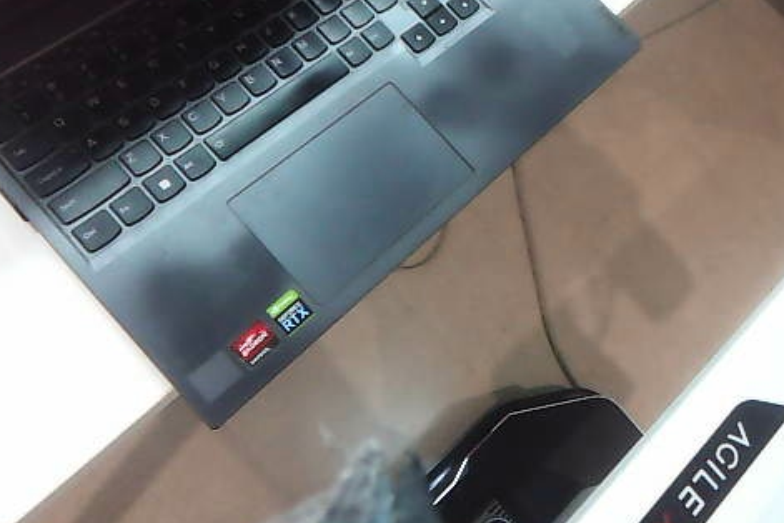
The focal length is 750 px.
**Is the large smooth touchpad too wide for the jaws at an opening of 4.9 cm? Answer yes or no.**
yes

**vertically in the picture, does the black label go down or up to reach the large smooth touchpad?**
up

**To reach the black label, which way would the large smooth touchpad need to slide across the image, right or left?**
right

